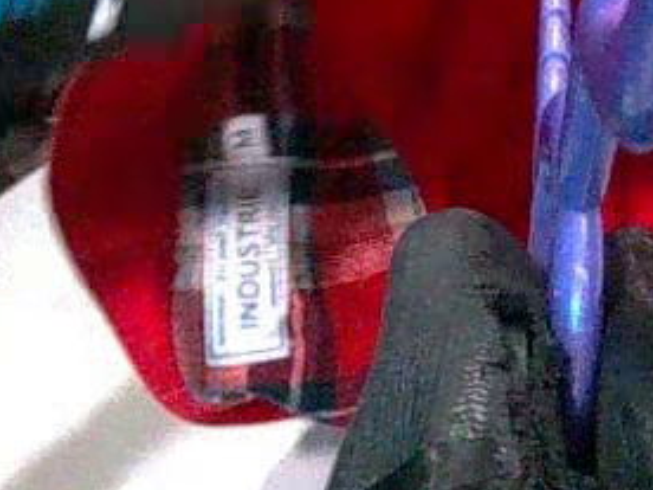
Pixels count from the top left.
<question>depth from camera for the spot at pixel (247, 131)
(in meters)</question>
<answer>approx. 0.237 m</answer>
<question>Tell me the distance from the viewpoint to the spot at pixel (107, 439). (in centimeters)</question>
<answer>approx. 39.7 cm</answer>
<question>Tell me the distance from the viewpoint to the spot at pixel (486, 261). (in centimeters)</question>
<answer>approx. 7.6 cm</answer>
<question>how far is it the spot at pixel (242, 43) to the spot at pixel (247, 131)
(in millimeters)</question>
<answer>approx. 22 mm</answer>
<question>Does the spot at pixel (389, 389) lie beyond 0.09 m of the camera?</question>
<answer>no</answer>
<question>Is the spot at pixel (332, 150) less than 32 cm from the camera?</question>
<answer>yes</answer>
